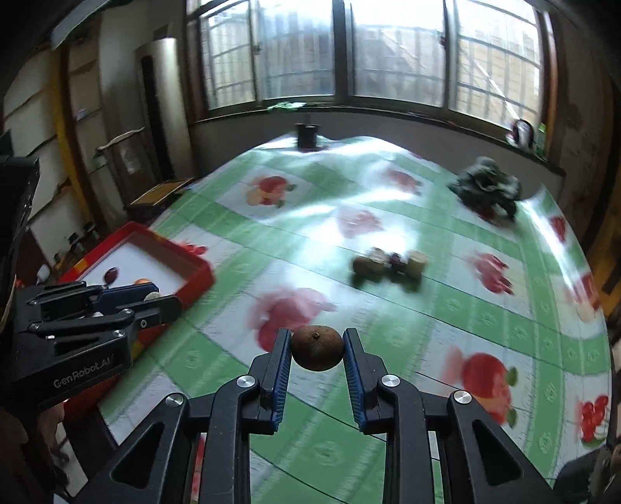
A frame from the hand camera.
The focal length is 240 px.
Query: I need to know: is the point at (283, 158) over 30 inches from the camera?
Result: no
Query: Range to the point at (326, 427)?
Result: roughly 6.3 inches
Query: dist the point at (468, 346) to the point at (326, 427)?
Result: roughly 6.3 inches
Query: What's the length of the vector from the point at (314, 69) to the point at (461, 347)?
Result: roughly 68.8 inches
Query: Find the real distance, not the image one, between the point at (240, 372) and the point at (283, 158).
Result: roughly 17.5 inches
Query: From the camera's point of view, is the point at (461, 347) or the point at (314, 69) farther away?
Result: the point at (314, 69)
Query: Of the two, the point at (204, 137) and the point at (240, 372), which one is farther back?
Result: the point at (204, 137)
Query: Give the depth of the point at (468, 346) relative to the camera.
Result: roughly 7.8 inches
